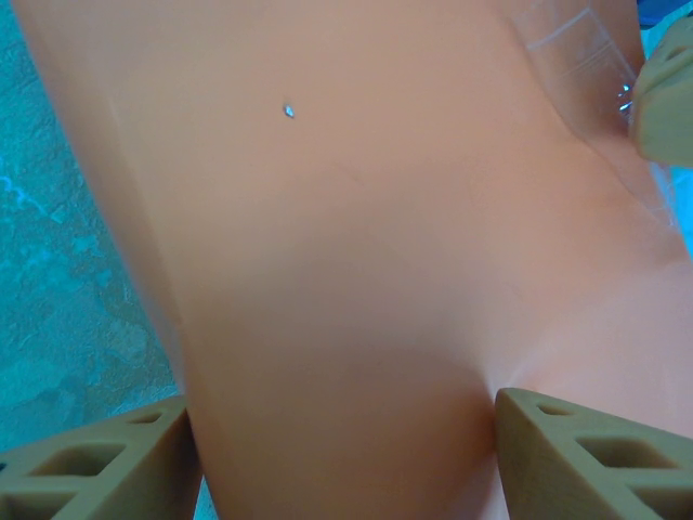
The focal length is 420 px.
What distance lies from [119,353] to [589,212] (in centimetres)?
14.1

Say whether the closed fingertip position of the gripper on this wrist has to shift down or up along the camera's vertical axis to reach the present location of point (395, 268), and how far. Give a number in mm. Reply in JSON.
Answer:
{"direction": "up", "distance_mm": 32}

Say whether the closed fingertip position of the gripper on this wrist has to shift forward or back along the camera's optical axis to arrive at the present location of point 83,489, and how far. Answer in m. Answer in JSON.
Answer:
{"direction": "back", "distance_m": 0.035}

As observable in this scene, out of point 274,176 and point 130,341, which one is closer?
point 274,176

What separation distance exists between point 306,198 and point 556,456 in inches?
2.58

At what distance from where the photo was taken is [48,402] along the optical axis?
0.344 ft

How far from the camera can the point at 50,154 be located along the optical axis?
0.107 meters

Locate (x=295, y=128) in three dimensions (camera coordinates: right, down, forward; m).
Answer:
(-0.010, -0.028, 0.093)

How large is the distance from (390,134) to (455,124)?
1.9cm

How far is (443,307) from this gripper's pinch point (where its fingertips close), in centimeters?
3.2

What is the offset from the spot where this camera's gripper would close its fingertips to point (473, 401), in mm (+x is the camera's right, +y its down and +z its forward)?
(29, -2, 1)

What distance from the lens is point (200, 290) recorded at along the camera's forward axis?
82mm

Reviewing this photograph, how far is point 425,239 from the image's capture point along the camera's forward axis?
3.88 inches

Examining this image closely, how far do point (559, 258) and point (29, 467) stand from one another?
4.99 inches

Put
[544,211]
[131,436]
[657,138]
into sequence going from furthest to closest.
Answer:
[544,211]
[657,138]
[131,436]

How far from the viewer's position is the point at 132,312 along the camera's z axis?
11.5 centimetres

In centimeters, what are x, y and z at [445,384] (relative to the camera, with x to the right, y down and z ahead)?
(2.3, 2.8, 9.2)

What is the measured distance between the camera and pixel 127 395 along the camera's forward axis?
0.371ft

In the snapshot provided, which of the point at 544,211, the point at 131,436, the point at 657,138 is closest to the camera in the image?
the point at 131,436

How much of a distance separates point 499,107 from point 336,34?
0.048 m

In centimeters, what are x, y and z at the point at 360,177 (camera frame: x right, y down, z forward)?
(0.4, -1.8, 9.6)

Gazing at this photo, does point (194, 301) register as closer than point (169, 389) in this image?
Yes

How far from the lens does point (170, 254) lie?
0.271 ft

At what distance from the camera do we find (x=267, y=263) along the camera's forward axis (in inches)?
3.36

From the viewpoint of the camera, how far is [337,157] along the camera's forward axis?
0.095 metres

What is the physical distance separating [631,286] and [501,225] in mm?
55

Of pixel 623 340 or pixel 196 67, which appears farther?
pixel 623 340
